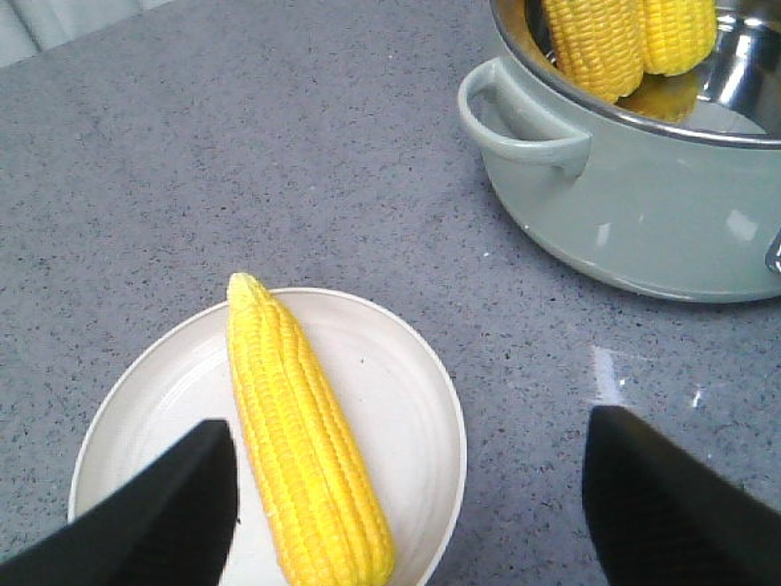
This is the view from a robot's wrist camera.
Q: Please estimate how far the cream plate seen at x=395, y=394 lies ahead of the gripper tips along its pointing axis.
1) 8.3 inches
2) 5.6 inches
3) 2.6 inches
4) 3.8 inches
A: 1
